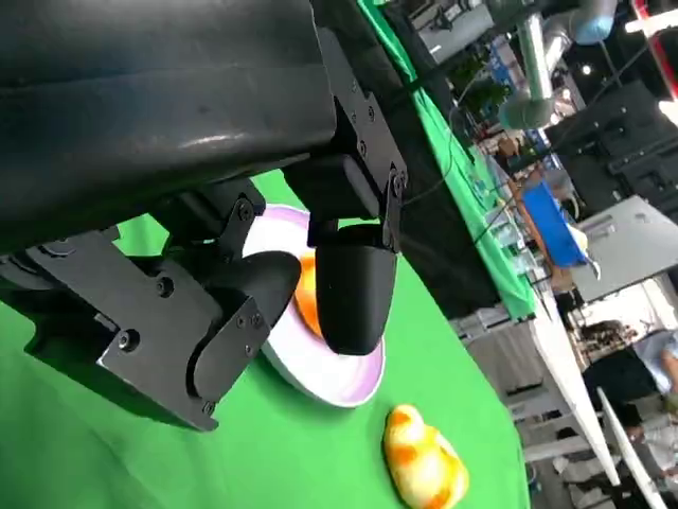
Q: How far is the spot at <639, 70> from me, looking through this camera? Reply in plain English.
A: That's 542.6 cm.
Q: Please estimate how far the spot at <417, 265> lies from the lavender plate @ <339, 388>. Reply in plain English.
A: That's roughly 82.4 cm.
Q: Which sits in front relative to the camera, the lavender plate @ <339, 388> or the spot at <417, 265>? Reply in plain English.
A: That's the lavender plate @ <339, 388>.
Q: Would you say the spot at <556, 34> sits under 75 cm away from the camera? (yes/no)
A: no
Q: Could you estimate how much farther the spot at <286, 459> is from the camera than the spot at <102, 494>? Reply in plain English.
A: It's 10.2 cm deeper.
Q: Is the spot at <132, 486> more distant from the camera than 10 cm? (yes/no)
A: yes
